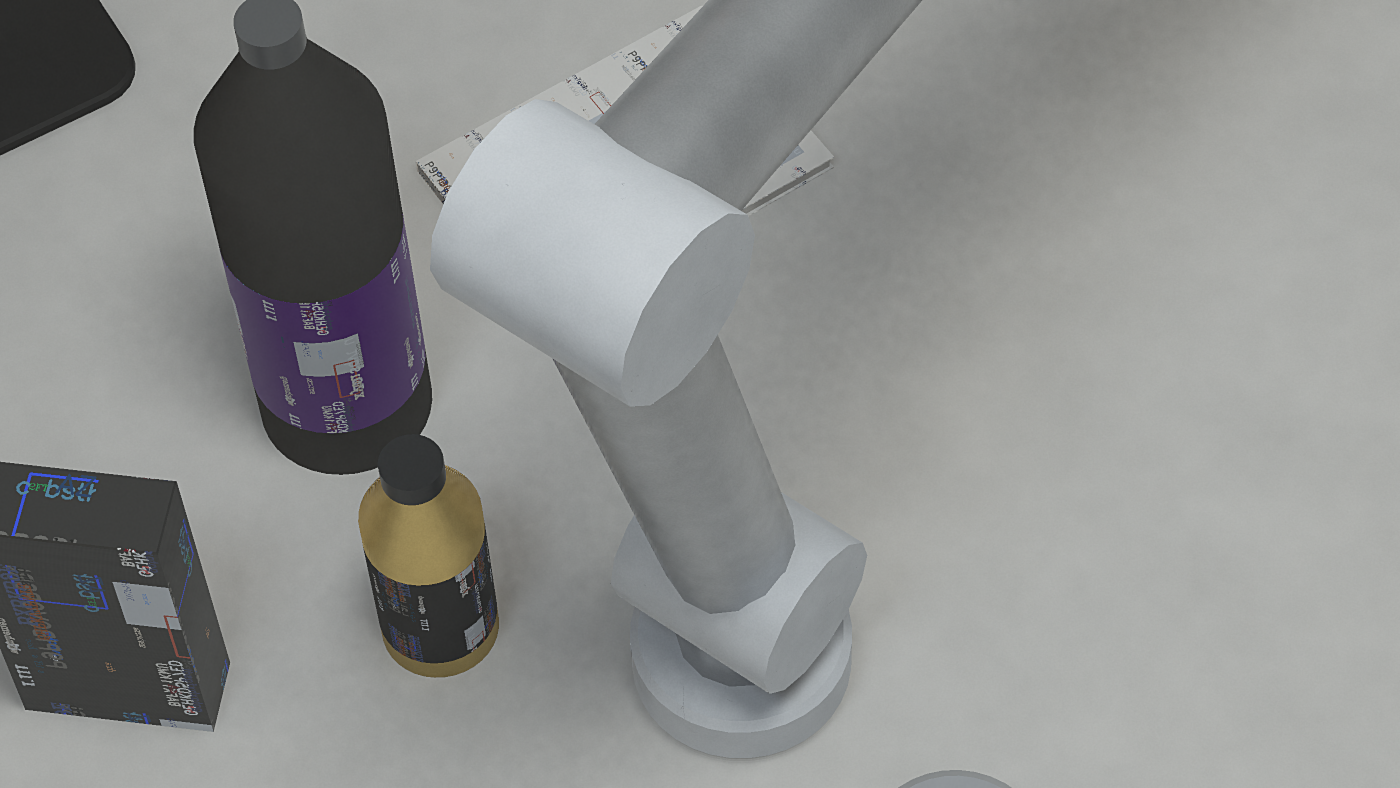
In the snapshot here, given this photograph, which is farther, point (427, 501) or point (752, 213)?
point (752, 213)

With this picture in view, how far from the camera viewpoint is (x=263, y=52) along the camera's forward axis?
1.492 metres

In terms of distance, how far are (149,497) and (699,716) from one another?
28.2 centimetres

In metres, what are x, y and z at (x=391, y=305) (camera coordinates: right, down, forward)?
(-0.147, -0.042, 1.641)

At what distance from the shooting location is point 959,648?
167.5 centimetres

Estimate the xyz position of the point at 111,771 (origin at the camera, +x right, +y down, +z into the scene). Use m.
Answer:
(-0.282, 0.181, 1.650)

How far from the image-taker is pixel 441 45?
1881mm

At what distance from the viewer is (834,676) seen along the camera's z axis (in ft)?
5.352

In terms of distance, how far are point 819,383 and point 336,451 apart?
0.814 ft

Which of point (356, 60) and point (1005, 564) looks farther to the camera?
point (356, 60)

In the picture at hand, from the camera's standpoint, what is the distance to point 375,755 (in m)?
1.652

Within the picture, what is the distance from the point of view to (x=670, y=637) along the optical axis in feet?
5.389

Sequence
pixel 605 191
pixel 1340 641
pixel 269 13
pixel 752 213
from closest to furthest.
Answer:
pixel 605 191 < pixel 269 13 < pixel 1340 641 < pixel 752 213

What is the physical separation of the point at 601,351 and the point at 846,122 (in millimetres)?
646

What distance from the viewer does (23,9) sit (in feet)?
6.196

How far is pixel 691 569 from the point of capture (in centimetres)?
150.2

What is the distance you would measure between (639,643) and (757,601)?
0.111 meters

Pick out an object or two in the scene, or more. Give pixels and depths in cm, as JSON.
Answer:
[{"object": "box", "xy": [106, 599], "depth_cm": 155.7}]
